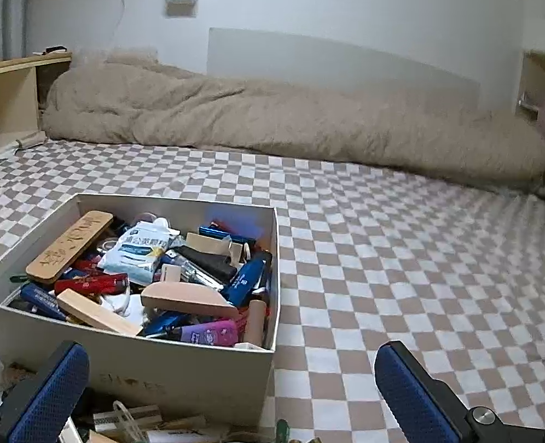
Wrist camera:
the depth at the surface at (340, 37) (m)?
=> approximately 1.151m
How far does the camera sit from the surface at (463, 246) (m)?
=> approximately 0.655m
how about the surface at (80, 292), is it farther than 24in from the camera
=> no
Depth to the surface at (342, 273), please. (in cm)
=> approximately 53.5cm
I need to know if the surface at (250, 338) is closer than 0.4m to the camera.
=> yes
